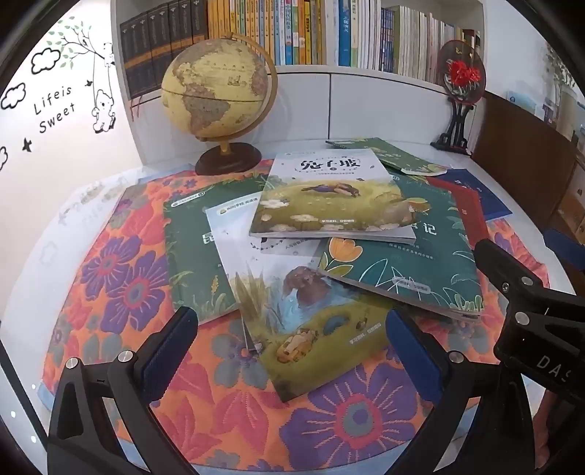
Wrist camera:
Q: How far is pixel [242, 323] from me, looking through this camera in cm?
A: 18.9 cm
Q: Is pixel [366, 139] less than 100 cm out from the lens?
A: yes
Q: I want to know how far pixel [116, 296] is from the camera. (Unit: cm)
A: 20.5 cm
Q: Let me check the distance from pixel [116, 296] to pixel [318, 332]. (Unit: cm)
A: 23.4 cm
Q: Looking at this photo, is pixel [317, 272] farther from the camera than pixel [304, 163]?
A: no
Q: please estimate depth for pixel [204, 333]
(Unit: cm)
A: 18.1 cm
Q: Checking: how far is pixel [318, 332] from my camera right now in cm?
A: 17.0 cm
